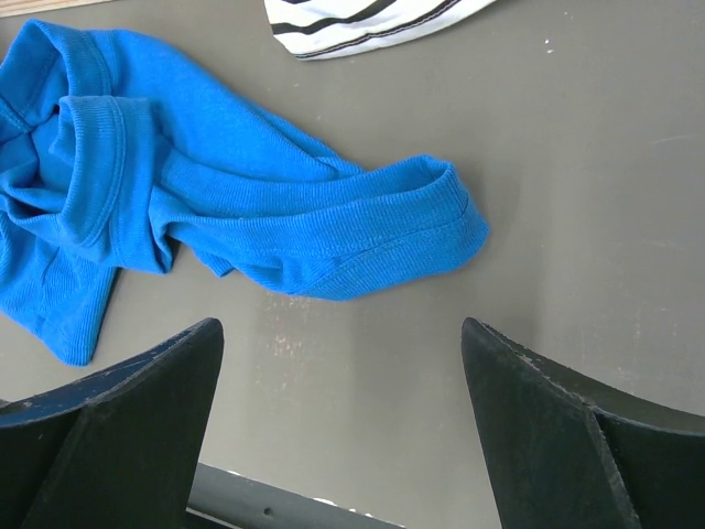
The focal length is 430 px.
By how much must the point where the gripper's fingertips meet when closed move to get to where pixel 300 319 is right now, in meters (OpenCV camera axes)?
(-0.025, 0.008, 0.091)

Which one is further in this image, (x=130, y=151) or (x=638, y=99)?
(x=130, y=151)

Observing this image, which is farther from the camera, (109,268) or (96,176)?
(109,268)

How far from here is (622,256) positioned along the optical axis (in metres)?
0.19

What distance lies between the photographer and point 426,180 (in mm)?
195

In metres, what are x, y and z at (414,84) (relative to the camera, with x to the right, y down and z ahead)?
(0.033, -0.097, 0.226)

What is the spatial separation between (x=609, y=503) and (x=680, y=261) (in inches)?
6.03

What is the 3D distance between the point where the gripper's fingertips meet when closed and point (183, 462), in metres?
0.06

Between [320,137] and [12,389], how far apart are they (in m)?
0.30

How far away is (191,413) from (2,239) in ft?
0.85

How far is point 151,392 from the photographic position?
94 mm

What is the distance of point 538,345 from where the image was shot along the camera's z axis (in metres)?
0.20

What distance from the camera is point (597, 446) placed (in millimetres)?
69

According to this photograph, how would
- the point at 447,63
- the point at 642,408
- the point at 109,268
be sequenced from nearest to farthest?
1. the point at 642,408
2. the point at 447,63
3. the point at 109,268

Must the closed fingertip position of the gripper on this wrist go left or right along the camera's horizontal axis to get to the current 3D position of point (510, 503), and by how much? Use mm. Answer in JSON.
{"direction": "right", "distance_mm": 43}

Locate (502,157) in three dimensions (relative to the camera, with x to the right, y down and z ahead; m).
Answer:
(0.073, -0.054, 0.208)

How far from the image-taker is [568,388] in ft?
0.28

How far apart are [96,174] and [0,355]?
0.21 m

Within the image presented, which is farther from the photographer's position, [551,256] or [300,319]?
[300,319]

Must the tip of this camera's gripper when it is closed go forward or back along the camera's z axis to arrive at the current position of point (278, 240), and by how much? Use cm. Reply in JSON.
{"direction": "forward", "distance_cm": 6.0}

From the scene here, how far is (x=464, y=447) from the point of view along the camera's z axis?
0.20 m

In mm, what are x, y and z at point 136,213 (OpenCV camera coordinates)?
(-123, -31, 244)

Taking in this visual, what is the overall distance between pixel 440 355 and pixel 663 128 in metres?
0.14

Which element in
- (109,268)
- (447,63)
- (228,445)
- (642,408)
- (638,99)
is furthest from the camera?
(109,268)

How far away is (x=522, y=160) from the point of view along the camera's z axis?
0.670ft

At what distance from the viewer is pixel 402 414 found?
0.22 meters

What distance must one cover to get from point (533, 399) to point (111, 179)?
0.23 metres
